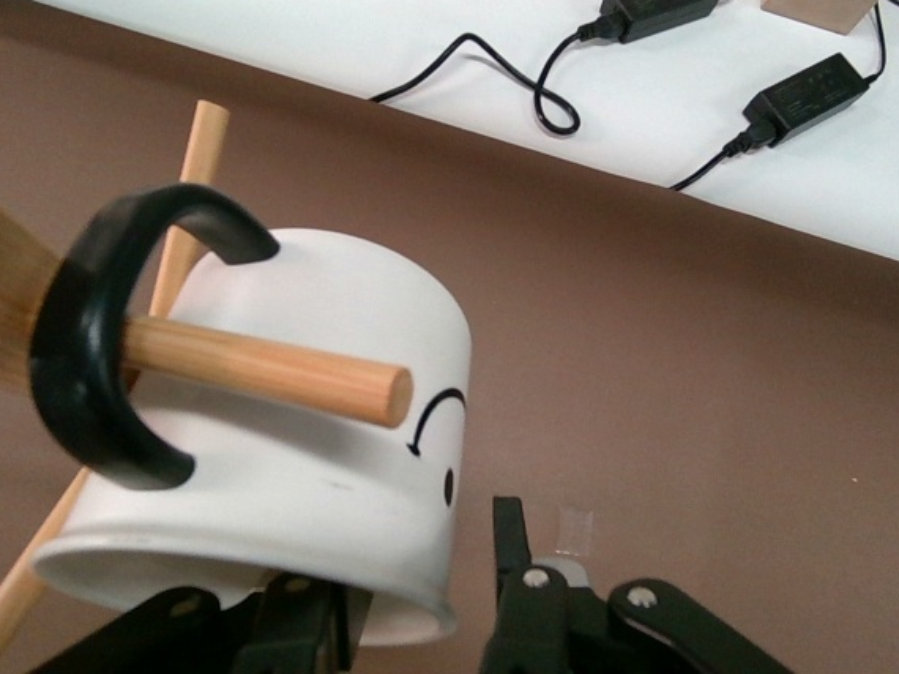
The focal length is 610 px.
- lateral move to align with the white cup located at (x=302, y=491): Left 1 in.
